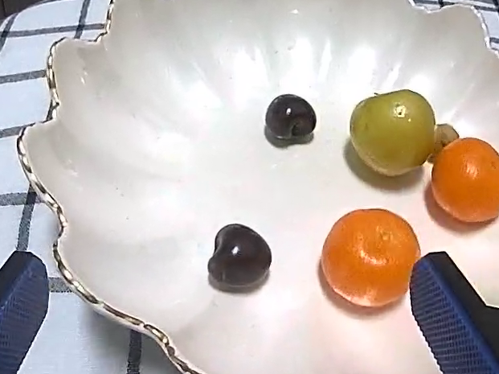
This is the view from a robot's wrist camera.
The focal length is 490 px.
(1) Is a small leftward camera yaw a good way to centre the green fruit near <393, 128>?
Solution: no
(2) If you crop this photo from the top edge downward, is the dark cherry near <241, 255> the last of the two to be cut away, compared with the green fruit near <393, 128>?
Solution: yes
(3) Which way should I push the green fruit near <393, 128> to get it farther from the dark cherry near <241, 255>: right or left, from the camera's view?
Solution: right
